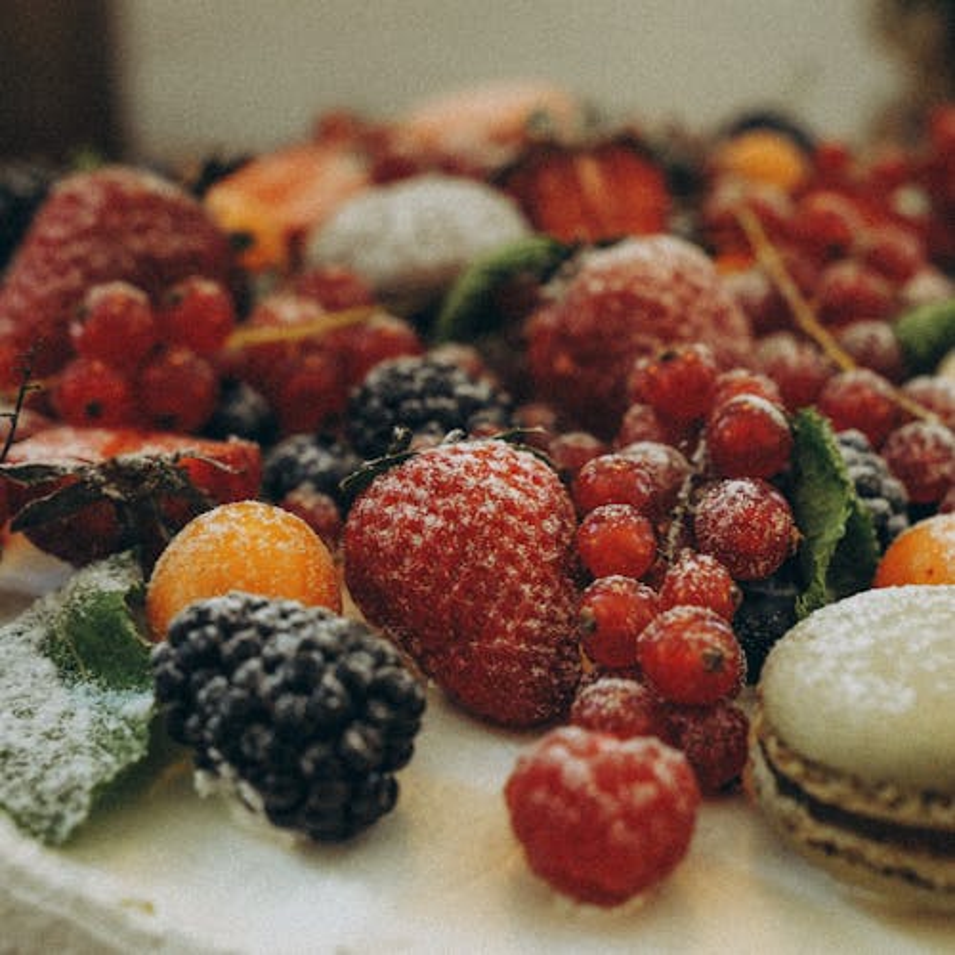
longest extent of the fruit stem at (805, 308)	1.8 inches
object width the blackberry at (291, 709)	0.8 inches
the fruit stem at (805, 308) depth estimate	11.4 inches
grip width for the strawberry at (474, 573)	1.0 inches
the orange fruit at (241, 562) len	0.8 inches
